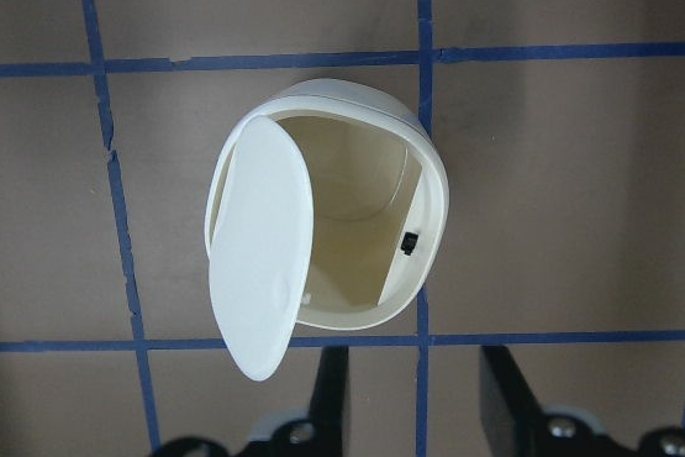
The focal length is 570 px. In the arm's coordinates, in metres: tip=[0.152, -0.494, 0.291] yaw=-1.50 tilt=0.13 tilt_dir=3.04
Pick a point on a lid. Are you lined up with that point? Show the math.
Lid: at (261, 250)
Spot straight below the gripper: (396, 165)
Error right in the image ≈ -0.065 m
Error up in the image ≈ 0.002 m
Image right, in the arm's axes = (cos(yaw), sin(yaw)) = (cos(-1.50), sin(-1.50)) = (0.071, -0.997)
Image up, in the arm's axes = (-sin(yaw), cos(yaw)) = (0.997, 0.071)
Move = error right × image right + error up × image up = -0.065 × (0.071, -0.997) + 0.002 × (0.997, 0.071) = (-0.003, 0.065) m
Goal = tip + move = (0.152, -0.494) + (-0.003, 0.065) = (0.149, -0.429) m
Distance to move = √((-0.003)² + 0.065²) = 0.065 m
Lined up (within 0.02 m)? 0.065 ≥ 0.02, so no
